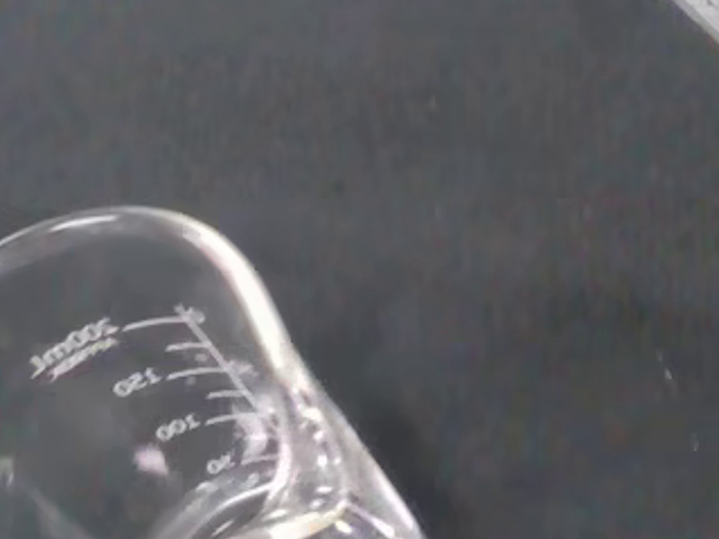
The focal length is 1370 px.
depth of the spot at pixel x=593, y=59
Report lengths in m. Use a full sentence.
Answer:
The estimated depth of the spot at pixel x=593, y=59 from the camera is 0.329 meters.
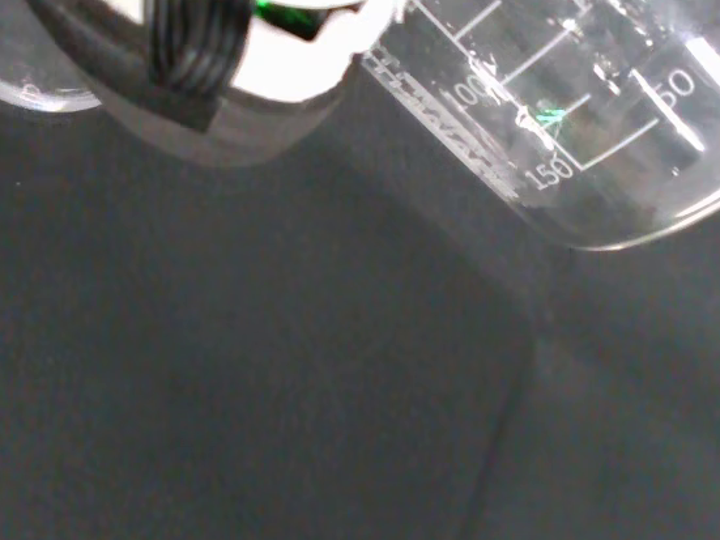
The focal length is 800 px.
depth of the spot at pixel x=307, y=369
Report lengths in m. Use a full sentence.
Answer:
The estimated depth of the spot at pixel x=307, y=369 from the camera is 0.267 meters.
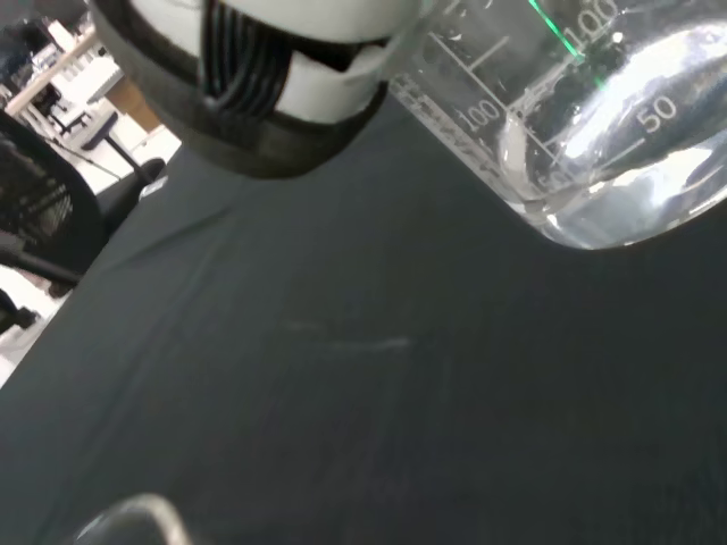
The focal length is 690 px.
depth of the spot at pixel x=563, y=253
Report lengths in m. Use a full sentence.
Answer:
The estimated depth of the spot at pixel x=563, y=253 from the camera is 0.329 meters.
